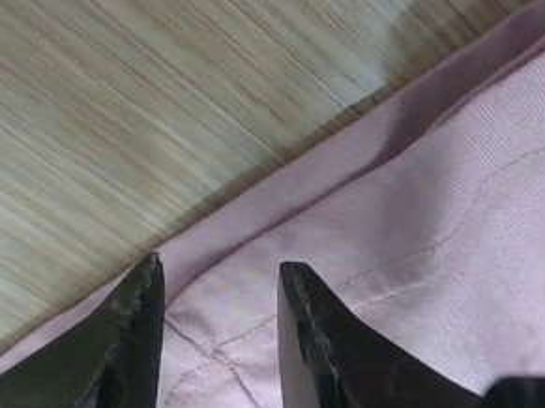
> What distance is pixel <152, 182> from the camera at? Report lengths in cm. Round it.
16
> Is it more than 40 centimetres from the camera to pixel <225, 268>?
no
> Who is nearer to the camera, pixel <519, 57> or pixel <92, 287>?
pixel <519, 57>
